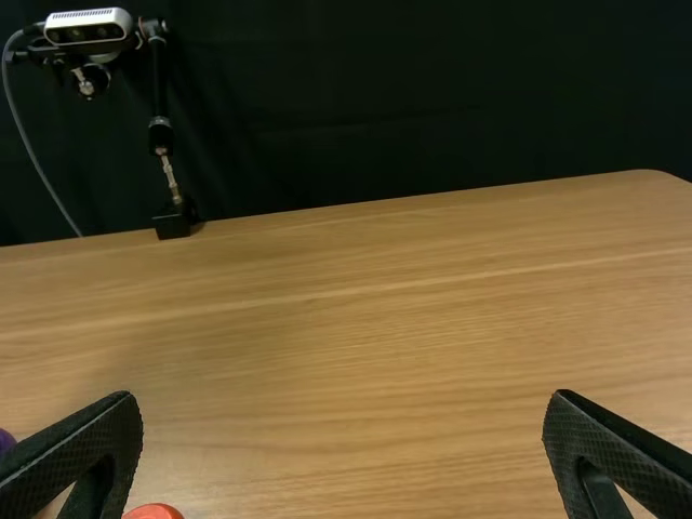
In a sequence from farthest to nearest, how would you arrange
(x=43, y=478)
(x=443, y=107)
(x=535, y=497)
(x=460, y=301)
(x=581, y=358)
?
(x=443, y=107)
(x=460, y=301)
(x=581, y=358)
(x=535, y=497)
(x=43, y=478)

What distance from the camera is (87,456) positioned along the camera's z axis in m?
0.077

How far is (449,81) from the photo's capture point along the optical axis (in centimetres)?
63.8

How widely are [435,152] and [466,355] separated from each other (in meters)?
0.447

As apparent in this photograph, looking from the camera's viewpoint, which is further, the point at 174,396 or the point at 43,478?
the point at 174,396

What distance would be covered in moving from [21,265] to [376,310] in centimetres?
50.5

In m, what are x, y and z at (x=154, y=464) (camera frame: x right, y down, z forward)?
(-0.122, 0.134, 0.273)

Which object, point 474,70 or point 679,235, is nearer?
point 679,235

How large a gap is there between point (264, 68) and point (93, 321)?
1.405 feet

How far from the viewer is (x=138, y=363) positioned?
363mm

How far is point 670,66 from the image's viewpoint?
0.633 metres

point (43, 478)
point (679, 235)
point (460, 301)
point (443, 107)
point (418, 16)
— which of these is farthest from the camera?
point (443, 107)

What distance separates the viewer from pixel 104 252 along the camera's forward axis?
0.575 m

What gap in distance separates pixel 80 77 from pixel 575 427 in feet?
1.904

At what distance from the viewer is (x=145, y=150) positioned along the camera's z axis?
67.5 centimetres

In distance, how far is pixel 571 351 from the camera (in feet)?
1.040

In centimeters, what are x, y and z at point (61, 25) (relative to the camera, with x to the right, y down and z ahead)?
(-27.9, -23.8, 41.7)

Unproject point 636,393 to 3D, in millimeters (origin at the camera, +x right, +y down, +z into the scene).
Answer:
(199, 88, 278)

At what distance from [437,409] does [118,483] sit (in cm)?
23.6

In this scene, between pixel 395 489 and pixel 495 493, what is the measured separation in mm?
56

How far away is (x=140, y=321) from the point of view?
1.378ft

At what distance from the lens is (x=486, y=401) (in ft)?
0.941
